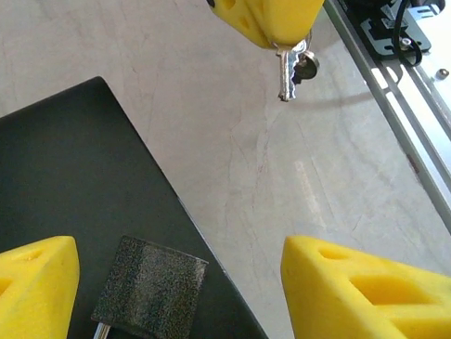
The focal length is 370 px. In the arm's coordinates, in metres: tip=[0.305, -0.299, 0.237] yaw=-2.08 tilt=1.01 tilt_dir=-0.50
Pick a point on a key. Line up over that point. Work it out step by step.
Key: pixel (289, 75)
Where the gripper would land: (181, 276)
Gap right in the picture ≈ 0.039 m
Gap up in the picture ≈ 0.062 m
Picture right, in the arm's axes = (cos(yaw), sin(yaw)) = (cos(-2.08), sin(-2.08)) = (-0.487, -0.873)
Picture up, in the arm's axes = (-sin(yaw), cos(yaw)) = (0.873, -0.487)
Move = gap right × picture right + gap up × picture up = 0.039 × (-0.487, -0.873) + 0.062 × (0.873, -0.487) = (0.035, -0.064) m
Target = tip + move = (0.305, -0.299) + (0.035, -0.064) = (0.340, -0.363) m
Length of the move = √(0.035² + (-0.064)²) = 0.073 m
Lined up before moving (within 0.02 m)? 0.073 ≥ 0.02, so no
